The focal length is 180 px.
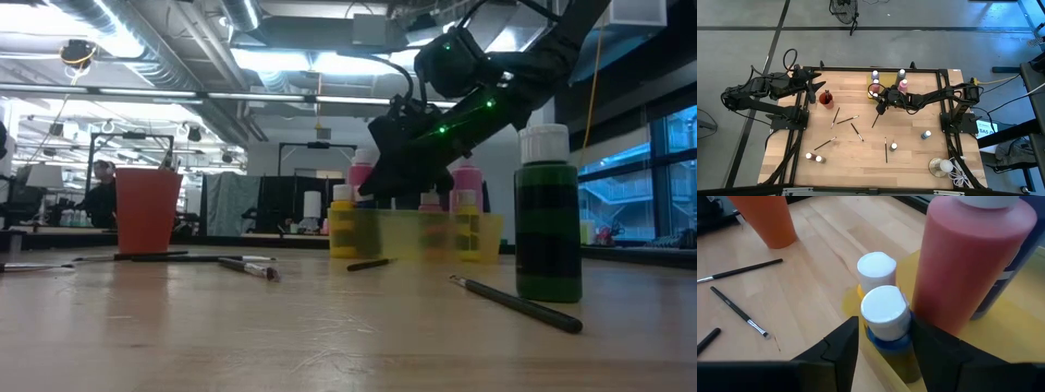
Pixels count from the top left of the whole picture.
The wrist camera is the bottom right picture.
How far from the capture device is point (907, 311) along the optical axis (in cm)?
9.8

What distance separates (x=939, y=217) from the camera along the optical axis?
0.089 meters

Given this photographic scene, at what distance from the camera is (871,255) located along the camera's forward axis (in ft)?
0.399

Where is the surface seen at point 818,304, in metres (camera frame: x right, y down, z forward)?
(-0.067, 0.013, 0.233)

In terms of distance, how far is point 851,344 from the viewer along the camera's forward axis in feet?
0.265

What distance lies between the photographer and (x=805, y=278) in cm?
26.3

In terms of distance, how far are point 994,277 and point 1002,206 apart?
0.040m

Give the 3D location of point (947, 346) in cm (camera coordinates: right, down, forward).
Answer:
(2.9, 2.0, 6.9)

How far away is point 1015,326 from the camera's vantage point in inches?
7.61

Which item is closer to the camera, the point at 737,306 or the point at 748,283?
the point at 737,306

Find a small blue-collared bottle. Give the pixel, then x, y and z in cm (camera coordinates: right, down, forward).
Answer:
[886,318], at (0.8, 1.2, 9.0)

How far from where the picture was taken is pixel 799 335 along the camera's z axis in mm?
206

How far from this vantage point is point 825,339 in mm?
75

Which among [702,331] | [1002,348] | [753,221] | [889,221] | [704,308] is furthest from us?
[889,221]

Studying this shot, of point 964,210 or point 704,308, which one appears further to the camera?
point 704,308

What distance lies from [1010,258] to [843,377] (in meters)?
0.099

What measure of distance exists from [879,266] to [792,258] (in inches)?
9.02

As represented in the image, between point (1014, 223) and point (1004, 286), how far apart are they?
0.326ft
